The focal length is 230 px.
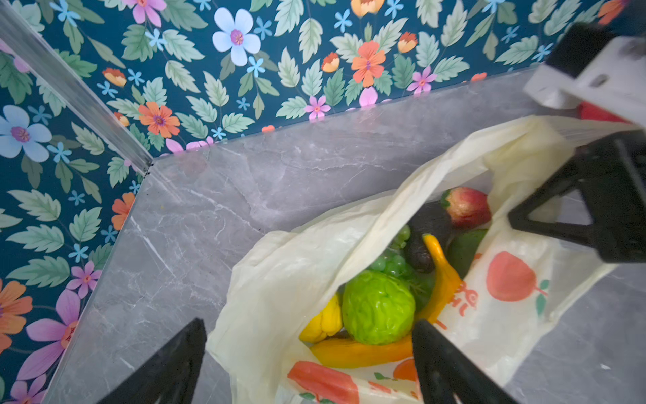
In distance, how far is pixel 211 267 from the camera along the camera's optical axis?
0.369 m

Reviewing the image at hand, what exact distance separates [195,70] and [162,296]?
0.409 meters

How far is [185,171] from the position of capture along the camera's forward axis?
526 mm

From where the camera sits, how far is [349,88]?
1.696ft

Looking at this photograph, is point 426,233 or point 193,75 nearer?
point 426,233

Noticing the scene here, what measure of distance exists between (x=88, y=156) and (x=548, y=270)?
76.2cm

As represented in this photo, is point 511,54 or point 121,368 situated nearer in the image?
point 121,368

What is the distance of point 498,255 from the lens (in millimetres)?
202

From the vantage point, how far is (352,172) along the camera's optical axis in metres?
0.421

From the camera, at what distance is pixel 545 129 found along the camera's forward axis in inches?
7.75

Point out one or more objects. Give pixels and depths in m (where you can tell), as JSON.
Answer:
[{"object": "bumpy green fruit", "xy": [379, 307], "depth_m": 0.214}, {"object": "red strawberry", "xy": [467, 206], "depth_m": 0.284}, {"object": "plastic bag", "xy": [279, 279]}]

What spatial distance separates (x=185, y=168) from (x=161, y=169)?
0.069 m

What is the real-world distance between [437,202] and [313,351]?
9.15 inches

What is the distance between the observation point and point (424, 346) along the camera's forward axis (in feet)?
0.269

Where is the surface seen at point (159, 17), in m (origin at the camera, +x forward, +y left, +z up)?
(0.400, 0.265, 0.310)

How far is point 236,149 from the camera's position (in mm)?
532

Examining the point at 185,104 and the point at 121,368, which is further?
the point at 185,104

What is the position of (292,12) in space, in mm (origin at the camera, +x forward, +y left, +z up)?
(410, 32, 325)
